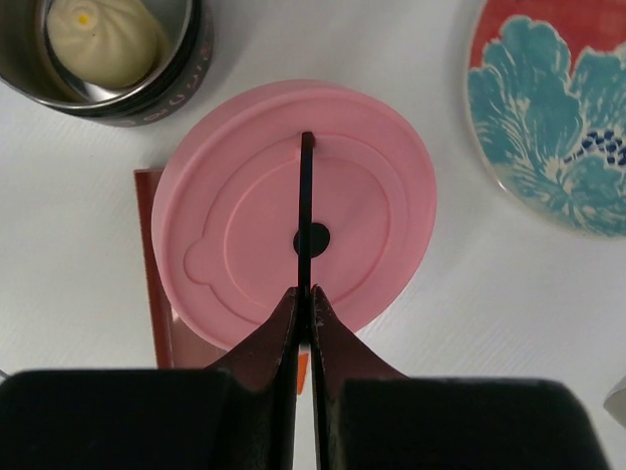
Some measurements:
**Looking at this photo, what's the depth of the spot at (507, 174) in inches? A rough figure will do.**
about 10 inches

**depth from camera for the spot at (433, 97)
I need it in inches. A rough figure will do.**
about 11 inches

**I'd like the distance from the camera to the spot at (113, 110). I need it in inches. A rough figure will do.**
about 9 inches

